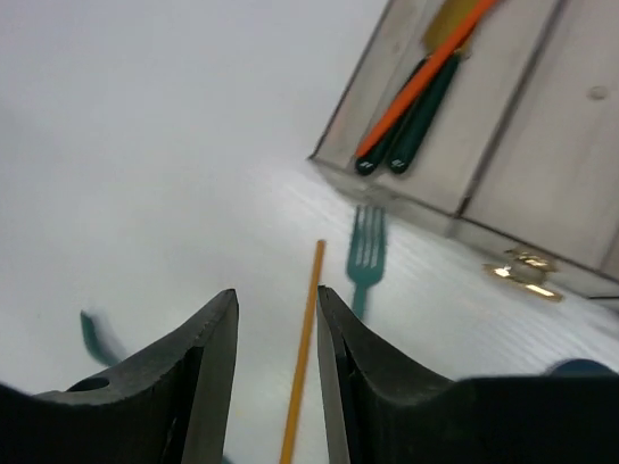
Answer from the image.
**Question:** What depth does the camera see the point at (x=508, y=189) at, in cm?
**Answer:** 26.3 cm

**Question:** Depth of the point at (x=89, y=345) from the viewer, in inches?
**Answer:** 12.2 in

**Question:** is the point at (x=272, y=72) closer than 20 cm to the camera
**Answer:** no

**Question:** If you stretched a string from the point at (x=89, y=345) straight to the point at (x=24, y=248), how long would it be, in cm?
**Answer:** 10.4 cm

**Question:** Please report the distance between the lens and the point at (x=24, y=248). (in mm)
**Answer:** 346 mm

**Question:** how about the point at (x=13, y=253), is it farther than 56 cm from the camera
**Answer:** no

